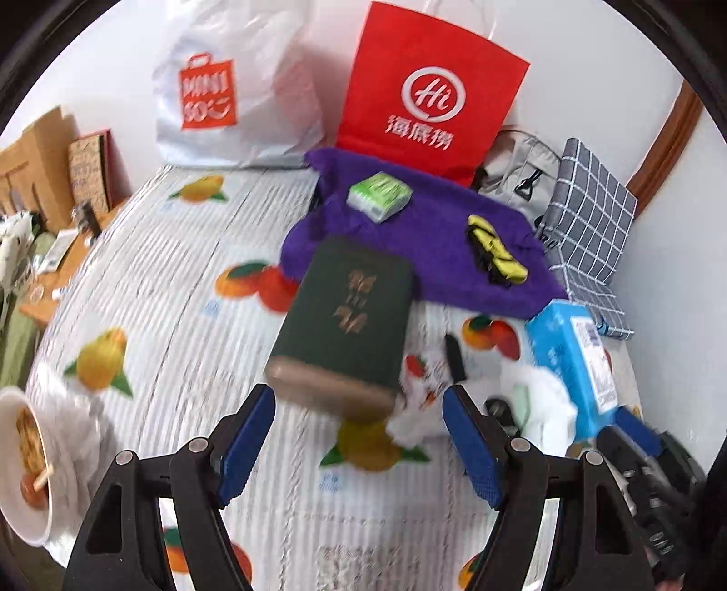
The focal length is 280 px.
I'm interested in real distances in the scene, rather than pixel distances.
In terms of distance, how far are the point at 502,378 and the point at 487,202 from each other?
31.4 centimetres

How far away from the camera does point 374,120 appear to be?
1.061ft

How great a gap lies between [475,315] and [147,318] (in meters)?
0.330

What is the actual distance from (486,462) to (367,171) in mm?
377

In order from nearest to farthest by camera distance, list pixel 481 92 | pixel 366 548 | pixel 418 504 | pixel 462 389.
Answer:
pixel 462 389, pixel 366 548, pixel 418 504, pixel 481 92

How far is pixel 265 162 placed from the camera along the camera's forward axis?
32.0 cm

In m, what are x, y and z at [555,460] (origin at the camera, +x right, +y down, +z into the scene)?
(0.062, 0.046, 0.063)

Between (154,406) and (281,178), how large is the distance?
1.034ft

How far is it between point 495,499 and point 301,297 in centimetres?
15.4

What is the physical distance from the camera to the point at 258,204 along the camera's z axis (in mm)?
300

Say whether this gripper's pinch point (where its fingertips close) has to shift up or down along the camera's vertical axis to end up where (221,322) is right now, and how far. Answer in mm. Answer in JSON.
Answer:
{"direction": "up", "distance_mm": 29}

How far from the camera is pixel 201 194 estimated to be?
0.288 meters

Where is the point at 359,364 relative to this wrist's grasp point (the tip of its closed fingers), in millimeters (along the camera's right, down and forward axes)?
(0, -6, 30)

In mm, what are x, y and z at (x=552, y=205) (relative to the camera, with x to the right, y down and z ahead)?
(304, -173, 336)

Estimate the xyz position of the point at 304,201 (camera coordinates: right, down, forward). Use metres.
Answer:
(-0.067, -0.142, 0.322)

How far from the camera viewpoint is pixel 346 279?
19.1cm

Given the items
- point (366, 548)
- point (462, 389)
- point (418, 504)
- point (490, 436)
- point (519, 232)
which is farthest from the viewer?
point (519, 232)

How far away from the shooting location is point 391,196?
312 millimetres

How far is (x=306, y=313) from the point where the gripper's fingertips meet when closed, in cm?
6.3

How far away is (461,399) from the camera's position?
0.098 metres

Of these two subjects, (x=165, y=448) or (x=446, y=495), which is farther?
(x=446, y=495)

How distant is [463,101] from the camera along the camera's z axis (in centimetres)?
27.8

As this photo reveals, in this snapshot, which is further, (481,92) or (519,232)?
(519,232)

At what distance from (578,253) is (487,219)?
0.195 metres

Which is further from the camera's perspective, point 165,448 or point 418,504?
point 418,504

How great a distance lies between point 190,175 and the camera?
303 millimetres

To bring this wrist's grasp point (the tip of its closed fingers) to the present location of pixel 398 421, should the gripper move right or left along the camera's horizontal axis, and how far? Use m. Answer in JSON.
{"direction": "right", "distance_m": 0.028}
